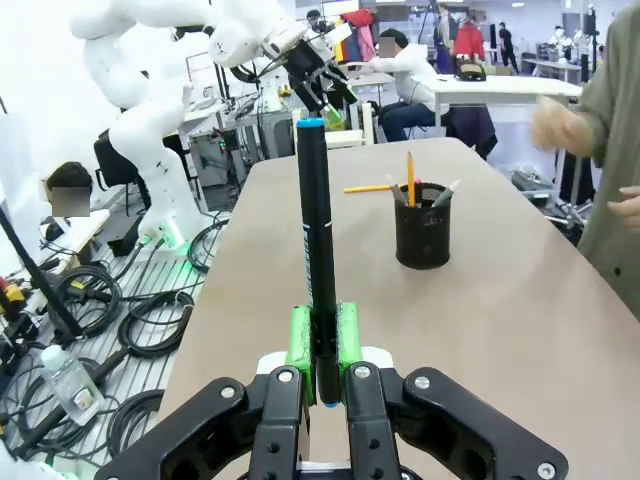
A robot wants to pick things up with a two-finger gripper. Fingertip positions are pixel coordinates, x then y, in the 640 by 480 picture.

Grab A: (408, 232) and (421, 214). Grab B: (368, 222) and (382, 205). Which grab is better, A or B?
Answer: A

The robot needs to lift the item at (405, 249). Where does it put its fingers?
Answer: [[390, 204], [455, 201]]

